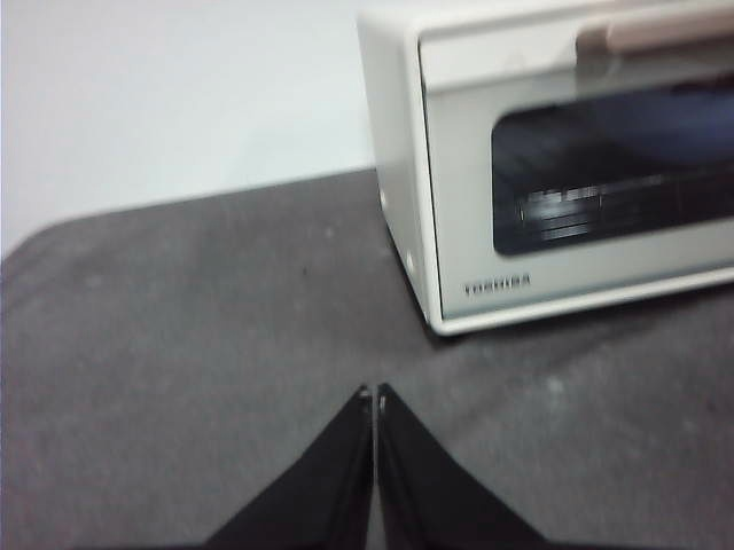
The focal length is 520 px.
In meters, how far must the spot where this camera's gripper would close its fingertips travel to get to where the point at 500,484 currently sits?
0.165

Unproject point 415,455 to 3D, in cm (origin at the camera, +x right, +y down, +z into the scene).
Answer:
(0.7, 3.0, 8.6)

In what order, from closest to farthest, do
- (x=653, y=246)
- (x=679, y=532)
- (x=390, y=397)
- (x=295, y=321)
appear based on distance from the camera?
(x=390, y=397), (x=679, y=532), (x=653, y=246), (x=295, y=321)

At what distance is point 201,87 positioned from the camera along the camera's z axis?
2.061 feet

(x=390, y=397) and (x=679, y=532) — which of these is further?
(x=679, y=532)

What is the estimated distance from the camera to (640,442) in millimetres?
268

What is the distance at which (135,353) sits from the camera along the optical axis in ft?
1.296

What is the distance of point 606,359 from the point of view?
323 mm

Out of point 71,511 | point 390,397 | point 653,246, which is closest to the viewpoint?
point 390,397

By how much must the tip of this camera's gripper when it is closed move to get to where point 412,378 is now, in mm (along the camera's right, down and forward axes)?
(22, 36, 208)

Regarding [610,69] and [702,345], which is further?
[702,345]

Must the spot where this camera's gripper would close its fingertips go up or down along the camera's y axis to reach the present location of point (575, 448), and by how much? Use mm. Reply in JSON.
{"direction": "down", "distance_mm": 60}

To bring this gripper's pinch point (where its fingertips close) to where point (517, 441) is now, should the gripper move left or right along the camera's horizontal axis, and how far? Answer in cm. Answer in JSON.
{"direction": "right", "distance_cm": 7.4}

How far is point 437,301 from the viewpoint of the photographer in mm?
319

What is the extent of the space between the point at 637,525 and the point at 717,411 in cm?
9.1

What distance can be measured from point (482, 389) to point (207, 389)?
0.180m

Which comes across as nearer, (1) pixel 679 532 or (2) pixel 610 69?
(1) pixel 679 532

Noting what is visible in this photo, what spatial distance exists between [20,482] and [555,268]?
338 mm

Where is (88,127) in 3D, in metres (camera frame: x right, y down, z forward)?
(-0.346, -0.179, 0.631)

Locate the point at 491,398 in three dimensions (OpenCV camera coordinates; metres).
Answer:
(0.068, 0.072, 0.308)

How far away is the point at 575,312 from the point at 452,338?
8.9 cm

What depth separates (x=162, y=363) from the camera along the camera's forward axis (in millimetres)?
380

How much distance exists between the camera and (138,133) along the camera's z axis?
2.107 ft

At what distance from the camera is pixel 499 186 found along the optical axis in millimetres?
288

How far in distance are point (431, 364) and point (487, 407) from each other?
0.051m

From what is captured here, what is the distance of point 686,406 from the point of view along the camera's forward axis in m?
0.285

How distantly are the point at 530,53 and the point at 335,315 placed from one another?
0.768 ft
